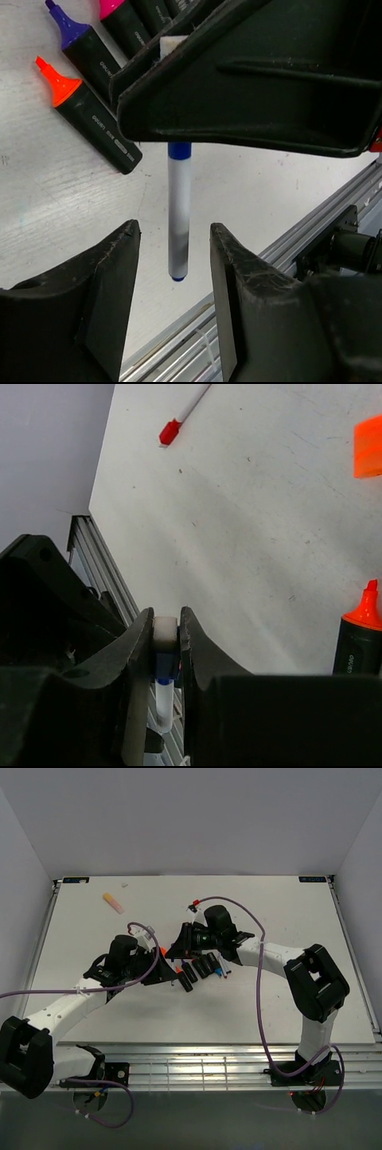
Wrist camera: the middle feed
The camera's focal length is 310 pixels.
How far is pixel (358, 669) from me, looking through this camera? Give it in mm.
192 millimeters

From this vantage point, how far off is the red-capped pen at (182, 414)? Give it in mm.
344 millimeters

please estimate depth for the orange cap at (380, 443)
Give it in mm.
179 millimeters

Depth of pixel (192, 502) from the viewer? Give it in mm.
344 millimeters

